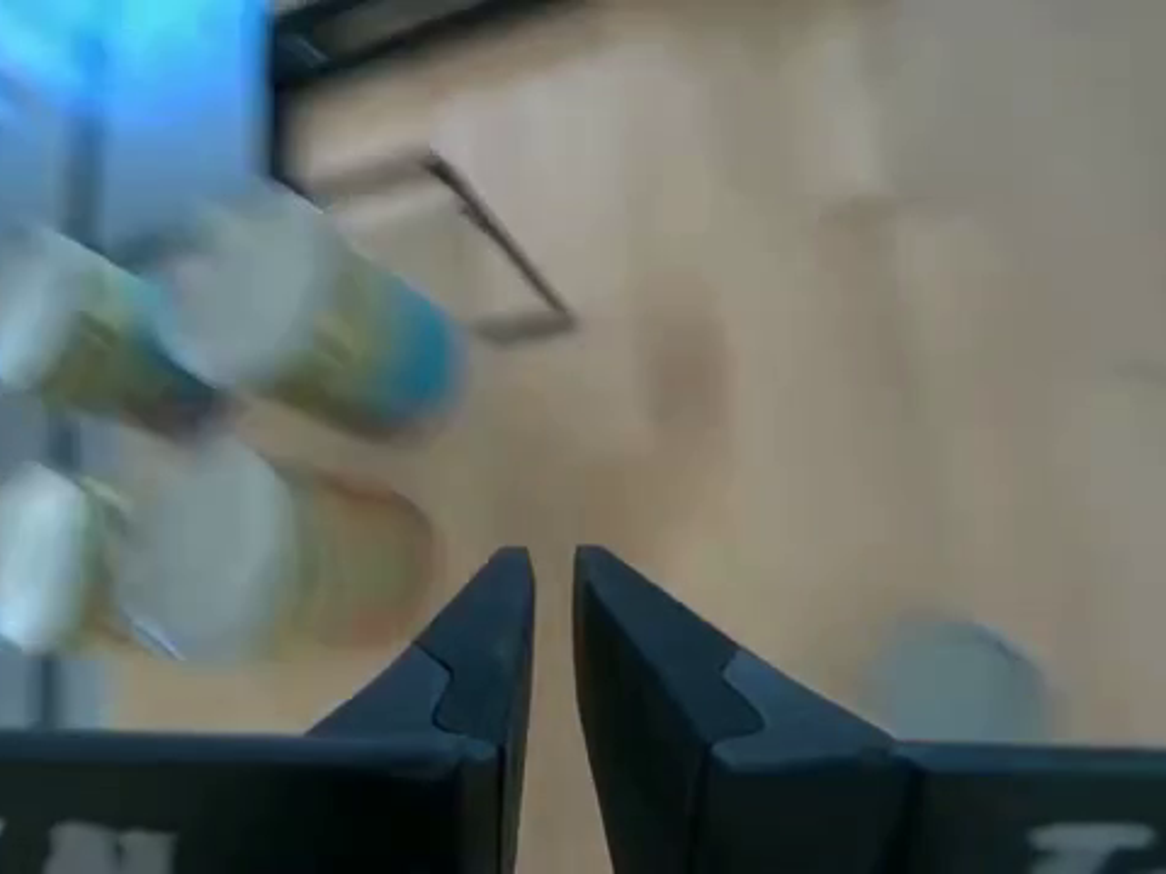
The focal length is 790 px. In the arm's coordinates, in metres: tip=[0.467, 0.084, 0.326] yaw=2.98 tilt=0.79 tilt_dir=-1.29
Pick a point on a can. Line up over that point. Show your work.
Can: pixel (57, 338)
Spot straight below the gripper: (761, 686)
Error right in the image ~ -0.215 m
Error up in the image ~ 0.119 m
Image right, in the arm's axes = (cos(yaw), sin(yaw)) = (cos(2.98), sin(2.98)) = (-0.987, 0.161)
Image up, in the arm's axes = (-sin(yaw), cos(yaw)) = (-0.161, -0.987)
Move = error right * image right + error up * image up = -0.215 * (-0.987, 0.161) + 0.119 * (-0.161, -0.987) = (0.193, -0.152) m
Target = tip + move = (0.467, 0.084) + (0.193, -0.152) = (0.660, -0.068) m
Distance to move = sqrt(0.193**2 + (-0.152)**2) = 0.246 m
Lined up already (within 0.02 m)? 0.246 >= 0.02, so no
